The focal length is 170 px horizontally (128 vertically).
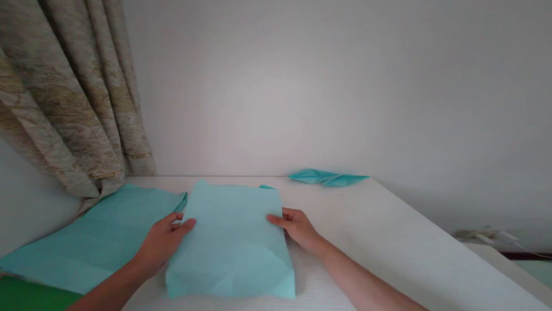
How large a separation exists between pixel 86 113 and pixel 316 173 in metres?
0.67

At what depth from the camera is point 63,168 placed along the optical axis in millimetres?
257

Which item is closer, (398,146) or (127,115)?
(127,115)

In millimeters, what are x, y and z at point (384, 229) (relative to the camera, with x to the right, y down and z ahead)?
(253, 233, 482)

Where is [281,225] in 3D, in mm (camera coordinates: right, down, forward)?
(9, 190, 371)

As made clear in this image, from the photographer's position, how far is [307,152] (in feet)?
2.17

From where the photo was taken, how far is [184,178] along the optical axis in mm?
569

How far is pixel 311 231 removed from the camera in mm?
369

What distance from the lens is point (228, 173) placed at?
598 millimetres

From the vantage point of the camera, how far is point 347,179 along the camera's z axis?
681 millimetres

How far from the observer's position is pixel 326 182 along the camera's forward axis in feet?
2.15

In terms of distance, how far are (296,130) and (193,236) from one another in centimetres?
50.2

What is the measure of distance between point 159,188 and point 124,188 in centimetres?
10.9

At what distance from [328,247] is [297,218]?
0.254 ft

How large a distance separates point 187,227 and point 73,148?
321 millimetres

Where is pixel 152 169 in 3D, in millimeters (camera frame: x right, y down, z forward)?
(-430, 66, 540)

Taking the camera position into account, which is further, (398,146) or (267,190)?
(398,146)

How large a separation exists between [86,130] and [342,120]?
2.446 feet

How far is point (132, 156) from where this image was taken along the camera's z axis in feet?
1.54

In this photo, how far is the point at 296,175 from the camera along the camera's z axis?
65.4 cm

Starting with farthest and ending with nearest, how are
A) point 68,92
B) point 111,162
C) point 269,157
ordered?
point 269,157, point 111,162, point 68,92

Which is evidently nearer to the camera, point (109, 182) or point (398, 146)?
point (109, 182)

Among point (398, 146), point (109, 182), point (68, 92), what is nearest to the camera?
point (68, 92)
